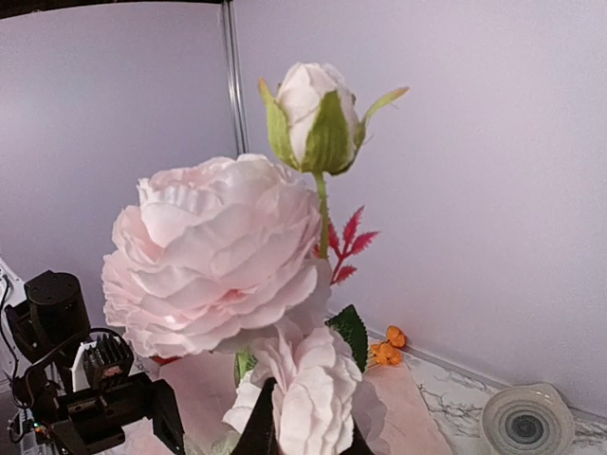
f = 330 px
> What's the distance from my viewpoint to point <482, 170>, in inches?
19.6
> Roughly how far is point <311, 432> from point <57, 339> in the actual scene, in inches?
12.1
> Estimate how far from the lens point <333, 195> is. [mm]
788
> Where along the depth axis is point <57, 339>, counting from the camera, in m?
0.248
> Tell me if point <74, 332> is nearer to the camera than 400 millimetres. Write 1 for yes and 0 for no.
1
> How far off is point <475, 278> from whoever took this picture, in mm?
551
